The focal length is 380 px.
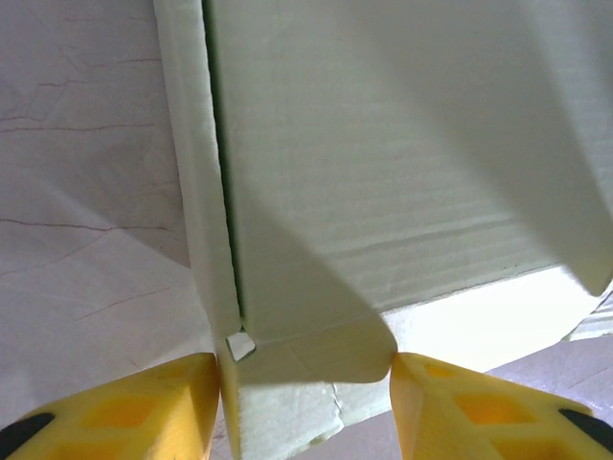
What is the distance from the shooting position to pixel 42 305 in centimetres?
9.1

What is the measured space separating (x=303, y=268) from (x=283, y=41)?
0.04 metres

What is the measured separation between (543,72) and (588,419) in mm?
73

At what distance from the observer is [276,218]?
6.7cm

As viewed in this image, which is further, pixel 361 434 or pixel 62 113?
pixel 361 434

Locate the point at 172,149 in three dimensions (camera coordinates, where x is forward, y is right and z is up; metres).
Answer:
(0.098, -0.033, 0.021)

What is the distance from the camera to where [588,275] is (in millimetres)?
112

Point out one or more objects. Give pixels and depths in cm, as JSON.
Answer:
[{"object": "paper box", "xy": [383, 172], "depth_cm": 7.3}]

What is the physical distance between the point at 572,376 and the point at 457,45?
0.20 meters

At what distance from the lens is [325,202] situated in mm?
70

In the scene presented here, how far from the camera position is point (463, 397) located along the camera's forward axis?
69 mm

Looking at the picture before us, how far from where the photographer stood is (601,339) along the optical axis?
203 mm

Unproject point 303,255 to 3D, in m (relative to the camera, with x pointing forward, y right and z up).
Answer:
(0.070, 0.000, -0.004)

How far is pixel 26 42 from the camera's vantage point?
0.08 m

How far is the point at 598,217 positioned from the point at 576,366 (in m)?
0.13

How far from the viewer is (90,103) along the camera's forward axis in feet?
0.29

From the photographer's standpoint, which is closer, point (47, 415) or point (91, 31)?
point (47, 415)

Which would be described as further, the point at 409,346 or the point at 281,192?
the point at 409,346
